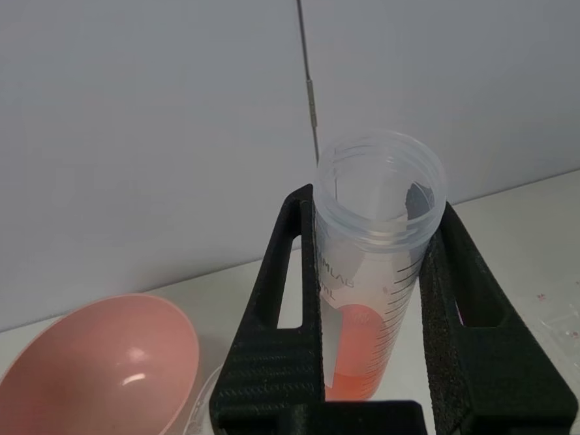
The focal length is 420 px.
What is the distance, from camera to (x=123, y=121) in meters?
0.344

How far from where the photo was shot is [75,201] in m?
0.382

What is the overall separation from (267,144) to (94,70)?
0.145m

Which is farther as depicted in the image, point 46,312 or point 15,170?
point 46,312

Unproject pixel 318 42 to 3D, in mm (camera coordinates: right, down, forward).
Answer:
(24, -141, 337)

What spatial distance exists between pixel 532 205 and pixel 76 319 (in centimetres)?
49.2

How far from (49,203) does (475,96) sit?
15.97 inches

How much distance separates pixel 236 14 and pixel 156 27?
5.7 centimetres

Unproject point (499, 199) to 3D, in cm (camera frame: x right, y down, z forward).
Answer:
(25.8, -2.2, 49.4)

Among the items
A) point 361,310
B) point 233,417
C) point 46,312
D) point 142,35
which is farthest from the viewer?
point 46,312

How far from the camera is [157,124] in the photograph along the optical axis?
1.155 feet

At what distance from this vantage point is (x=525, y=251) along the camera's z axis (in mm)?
434

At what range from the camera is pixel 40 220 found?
38.5 cm

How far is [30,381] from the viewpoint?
35.0 cm

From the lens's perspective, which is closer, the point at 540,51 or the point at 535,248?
the point at 540,51

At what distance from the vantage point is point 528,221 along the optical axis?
462mm

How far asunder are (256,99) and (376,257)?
28.1cm

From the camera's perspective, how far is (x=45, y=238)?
1.309ft

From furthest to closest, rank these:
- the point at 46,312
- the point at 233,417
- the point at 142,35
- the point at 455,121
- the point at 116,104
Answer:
the point at 46,312, the point at 455,121, the point at 116,104, the point at 142,35, the point at 233,417

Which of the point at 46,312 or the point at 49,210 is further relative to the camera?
the point at 46,312

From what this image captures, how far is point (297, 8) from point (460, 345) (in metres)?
0.305

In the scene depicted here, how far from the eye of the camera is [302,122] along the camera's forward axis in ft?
1.250

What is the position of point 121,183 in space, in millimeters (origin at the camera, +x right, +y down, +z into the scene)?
(-145, -30, 380)
